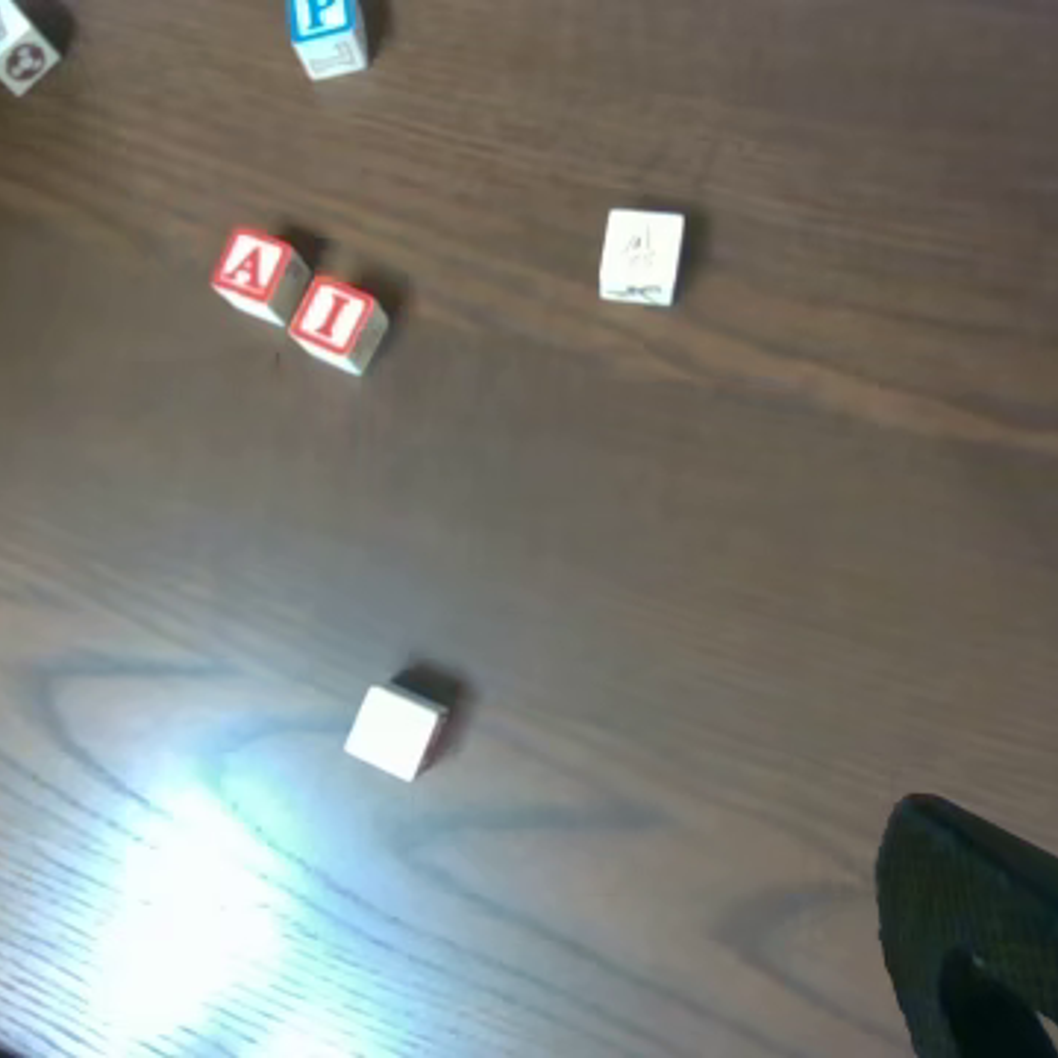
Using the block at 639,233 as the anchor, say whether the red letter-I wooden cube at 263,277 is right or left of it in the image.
left

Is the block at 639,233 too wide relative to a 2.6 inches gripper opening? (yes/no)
no

